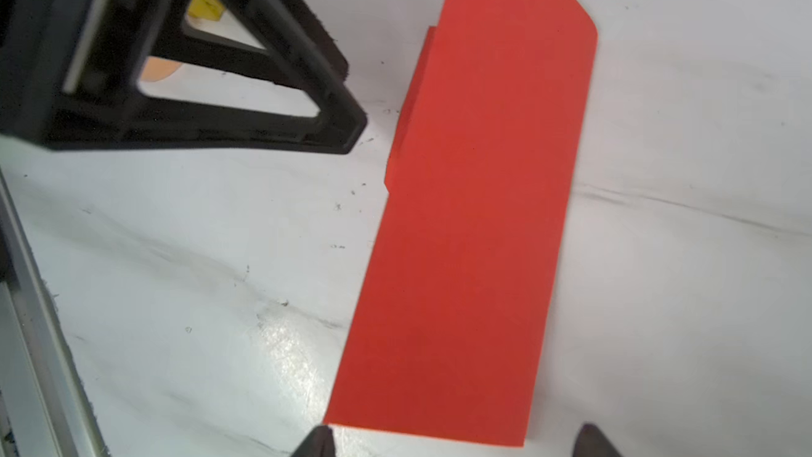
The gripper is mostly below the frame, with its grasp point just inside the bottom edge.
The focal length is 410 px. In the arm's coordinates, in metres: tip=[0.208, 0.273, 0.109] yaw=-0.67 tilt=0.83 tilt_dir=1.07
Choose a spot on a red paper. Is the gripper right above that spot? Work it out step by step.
Red paper: at (438, 364)
Spot straight below the gripper: (476, 419)
Gap right in the picture ≈ -0.010 m
Gap up in the picture ≈ 0.018 m
Picture right, in the arm's axes = (cos(yaw), sin(yaw)) = (cos(-0.67), sin(-0.67)) = (0.784, -0.621)
Picture up, in the arm's axes = (-sin(yaw), cos(yaw)) = (0.621, 0.784)
Move = gap right × picture right + gap up × picture up = -0.010 × (0.784, -0.621) + 0.018 × (0.621, 0.784) = (0.003, 0.020) m
New position = tip + move = (0.208, 0.273) + (0.003, 0.020) = (0.211, 0.293) m
Length of the move = √(0.003² + 0.020²) = 0.02022 m
Lined up (within 0.02 m)? 0.02022 ≥ 0.02, so no
